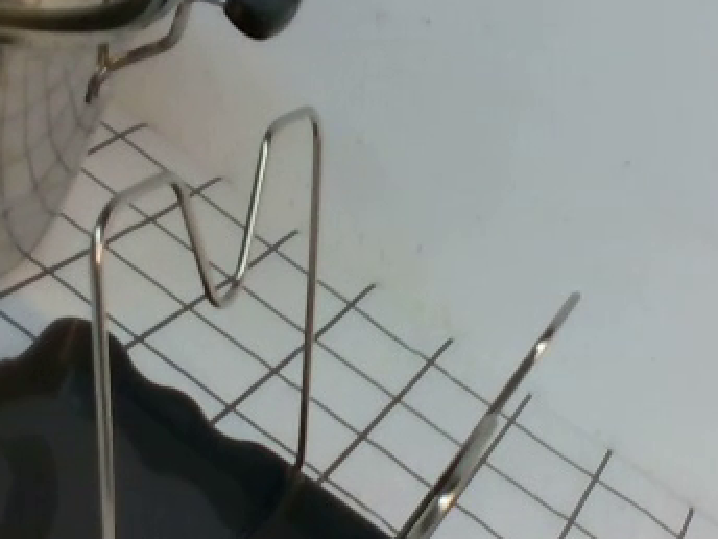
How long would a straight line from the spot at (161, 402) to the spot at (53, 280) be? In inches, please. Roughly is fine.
3 inches
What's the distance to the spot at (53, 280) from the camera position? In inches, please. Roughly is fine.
21 inches
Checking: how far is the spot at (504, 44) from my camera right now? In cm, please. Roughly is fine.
59 centimetres
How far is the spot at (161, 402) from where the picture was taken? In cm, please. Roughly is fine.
49 centimetres
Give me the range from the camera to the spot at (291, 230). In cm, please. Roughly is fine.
66 centimetres
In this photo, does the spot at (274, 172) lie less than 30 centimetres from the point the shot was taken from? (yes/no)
no
